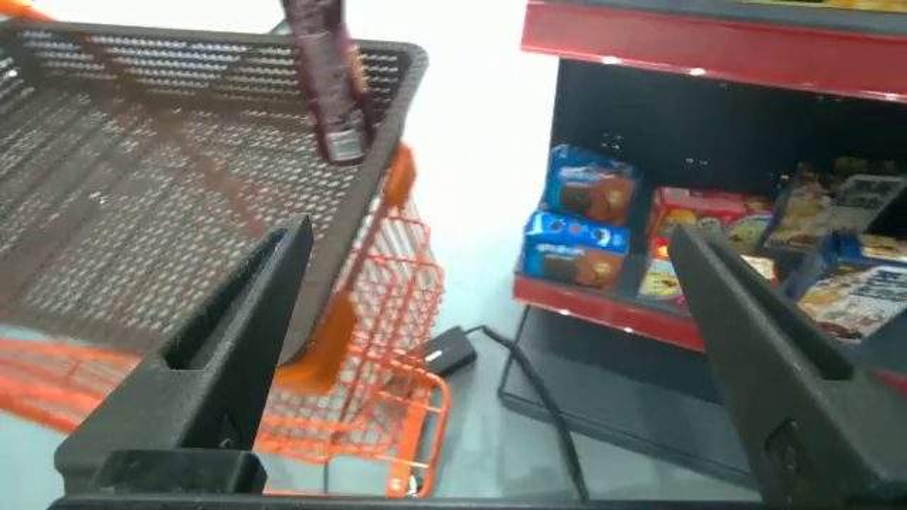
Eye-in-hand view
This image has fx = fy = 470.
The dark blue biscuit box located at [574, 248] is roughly 13 cm across.
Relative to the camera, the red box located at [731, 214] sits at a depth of 64 cm.
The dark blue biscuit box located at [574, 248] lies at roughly 63 cm from the camera.
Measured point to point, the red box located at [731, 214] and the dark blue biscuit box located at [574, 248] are 22 cm apart.
